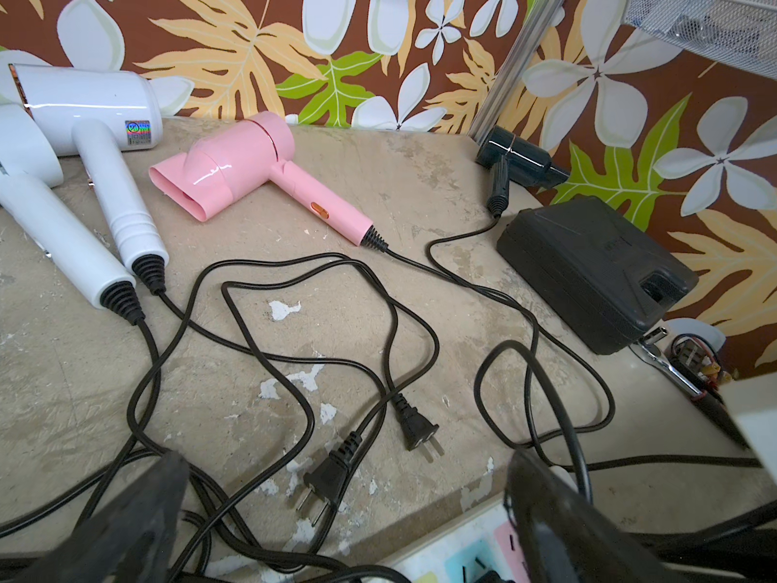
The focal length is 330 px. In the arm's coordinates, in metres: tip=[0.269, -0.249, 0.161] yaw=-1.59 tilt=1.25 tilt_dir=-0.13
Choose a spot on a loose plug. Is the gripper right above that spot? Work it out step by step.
Loose plug: at (329, 475)
Where the gripper would land: (279, 549)
Offset right in the picture ≈ 0.025 m
Offset up in the picture ≈ 0.035 m
Picture right, in the arm's axes = (cos(yaw), sin(yaw)) = (cos(-1.59), sin(-1.59)) = (-0.019, -1.000)
Picture up, in the arm's axes = (-sin(yaw), cos(yaw)) = (1.000, -0.019)
Move = offset right × picture right + offset up × picture up = 0.025 × (-0.019, -1.000) + 0.035 × (1.000, -0.019) = (0.035, -0.026) m
Target = tip + move = (0.269, -0.249) + (0.035, -0.026) = (0.304, -0.275) m
Length of the move = √(0.035² + (-0.026)²) = 0.044 m
Lined up (within 0.02 m)? 0.044 ≥ 0.02, so no
